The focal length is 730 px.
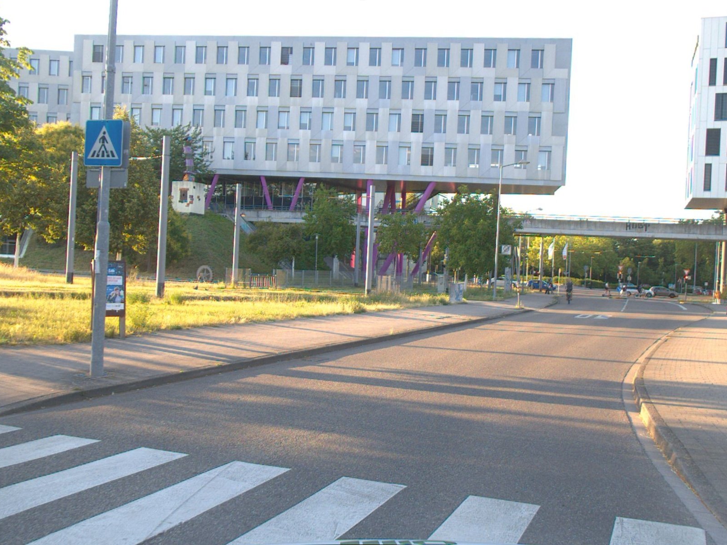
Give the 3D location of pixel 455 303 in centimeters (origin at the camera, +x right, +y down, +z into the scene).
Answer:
(438, 142, 3499)

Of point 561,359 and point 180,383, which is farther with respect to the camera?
point 561,359

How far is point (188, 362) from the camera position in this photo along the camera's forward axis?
36.4ft

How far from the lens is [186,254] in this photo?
61.0 metres

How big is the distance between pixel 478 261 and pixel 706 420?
46.8 meters

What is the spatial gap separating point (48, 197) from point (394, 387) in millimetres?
42569

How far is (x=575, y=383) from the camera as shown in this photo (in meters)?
10.9

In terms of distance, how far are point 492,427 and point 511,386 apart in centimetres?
295

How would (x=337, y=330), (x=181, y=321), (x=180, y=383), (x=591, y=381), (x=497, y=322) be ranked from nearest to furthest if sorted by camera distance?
(x=180, y=383) → (x=591, y=381) → (x=181, y=321) → (x=337, y=330) → (x=497, y=322)

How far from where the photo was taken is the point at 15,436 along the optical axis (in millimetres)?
6558

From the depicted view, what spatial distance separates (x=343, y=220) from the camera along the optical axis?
218ft

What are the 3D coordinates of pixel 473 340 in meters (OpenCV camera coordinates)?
(2.71, 1.59, 18.04)

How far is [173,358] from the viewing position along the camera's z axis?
11380 millimetres

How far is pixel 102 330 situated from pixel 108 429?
6.95 metres

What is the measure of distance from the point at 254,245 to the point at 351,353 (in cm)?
5217

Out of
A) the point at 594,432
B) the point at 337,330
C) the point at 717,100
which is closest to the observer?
the point at 594,432

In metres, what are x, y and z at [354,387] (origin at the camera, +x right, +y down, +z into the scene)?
(-0.12, 1.47, 9.86)

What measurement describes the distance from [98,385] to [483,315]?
68.2ft

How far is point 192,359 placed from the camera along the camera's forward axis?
11.4m

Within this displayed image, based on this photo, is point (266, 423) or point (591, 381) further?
point (591, 381)

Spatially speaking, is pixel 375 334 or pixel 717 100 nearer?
pixel 375 334

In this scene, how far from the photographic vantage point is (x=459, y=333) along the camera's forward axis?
20297mm

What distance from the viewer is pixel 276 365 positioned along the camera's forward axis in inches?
471
